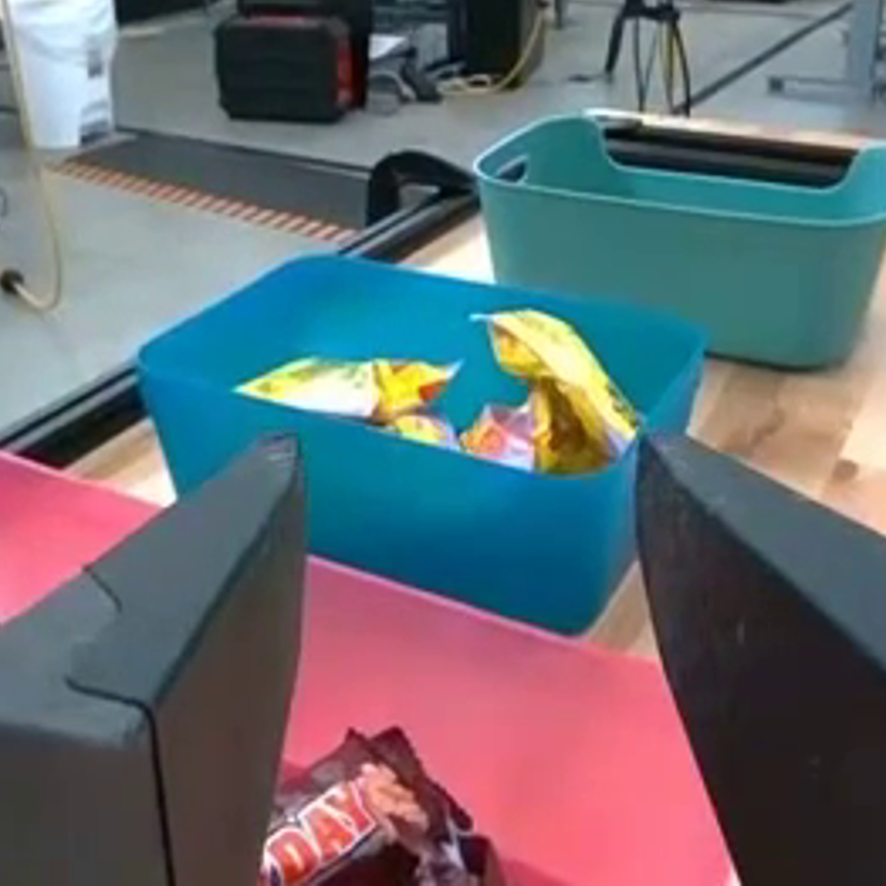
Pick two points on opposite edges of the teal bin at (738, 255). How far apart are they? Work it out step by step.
Actual size: about 18.0 cm
Opposite edges: (486, 223), (879, 261)
Size in the image = sqrt((879 - 486)^2 + (261 - 223)^2) = 395 px
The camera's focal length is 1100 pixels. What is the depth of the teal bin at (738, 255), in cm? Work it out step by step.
Depth = focal length * actual size / size in the image = 1100 * 18.0 / 395 = 50.1 cm
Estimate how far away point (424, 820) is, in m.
0.254
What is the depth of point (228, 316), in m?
0.445
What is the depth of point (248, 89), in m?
4.313
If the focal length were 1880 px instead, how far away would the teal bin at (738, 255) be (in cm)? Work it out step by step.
Depth = focal length * actual size / size in the image = 1880 * 18.0 / 395 = 85.7 cm
